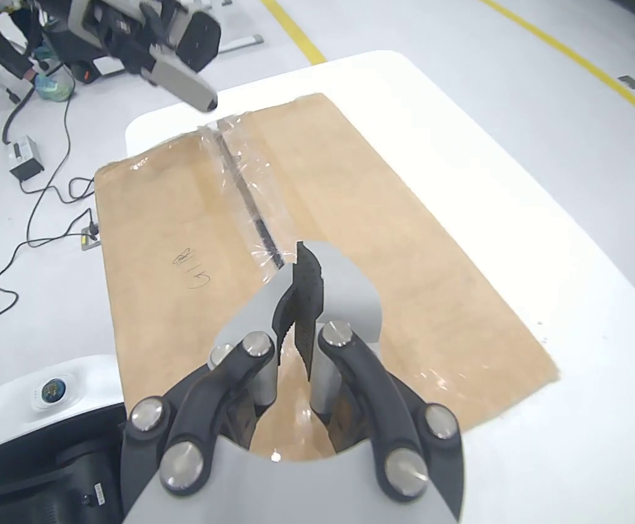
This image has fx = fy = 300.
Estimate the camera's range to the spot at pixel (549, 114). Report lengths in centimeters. Around 148.9 centimeters.
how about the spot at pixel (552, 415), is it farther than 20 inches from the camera No.
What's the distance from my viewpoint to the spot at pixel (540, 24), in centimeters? Around 194.0 centimeters.
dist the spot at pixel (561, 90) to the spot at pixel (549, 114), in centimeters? Around 26.7 centimeters.
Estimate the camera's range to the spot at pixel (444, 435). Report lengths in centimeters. Around 6.7 centimeters.
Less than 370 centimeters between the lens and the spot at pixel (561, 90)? Yes.
